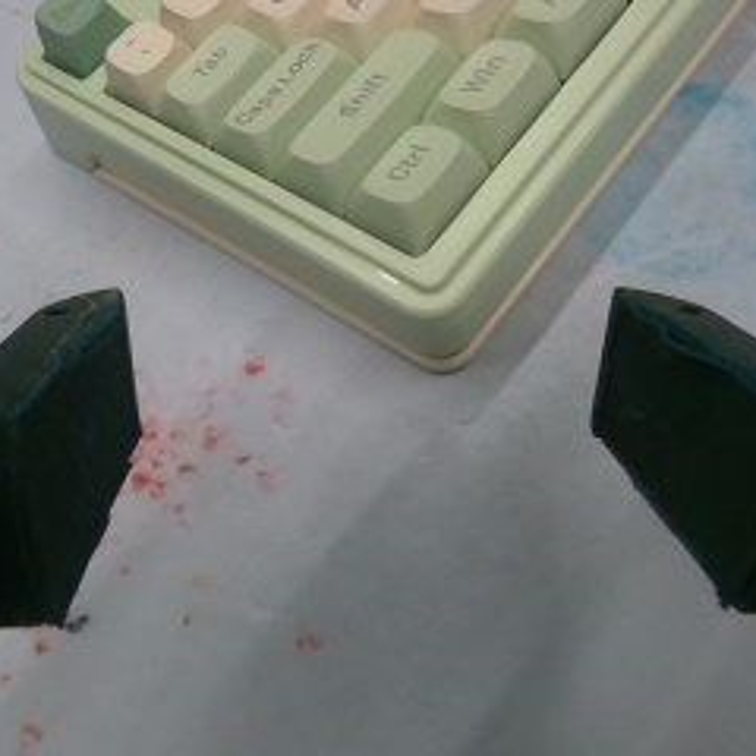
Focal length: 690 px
[request] Check whether the Ctrl key near x=429, y=171 measures more than 1.3 in from side to side. Return a boolean.
[reply] False
[request] Please estimate how far the keyboard near x=382, y=143 lies from the Ctrl key near x=429, y=171.
[reply] 0.6 in
